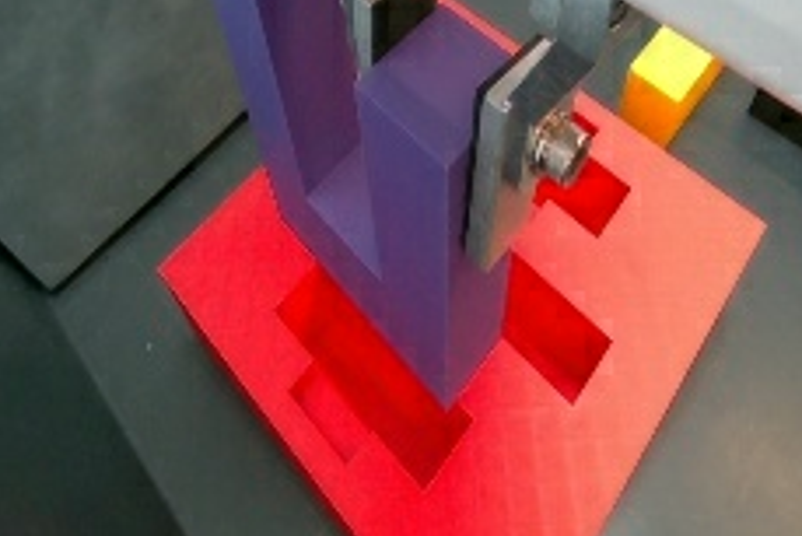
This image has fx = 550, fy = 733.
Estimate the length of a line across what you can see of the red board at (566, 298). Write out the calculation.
True size ≈ 23.6 cm
Opposite edges: (319, 487), (712, 188)
Size in pixels = √((712 - 319)² + (487 - 188)²) = 494 px
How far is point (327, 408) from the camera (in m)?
0.269
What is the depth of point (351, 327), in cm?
31.5
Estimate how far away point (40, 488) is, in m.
0.226
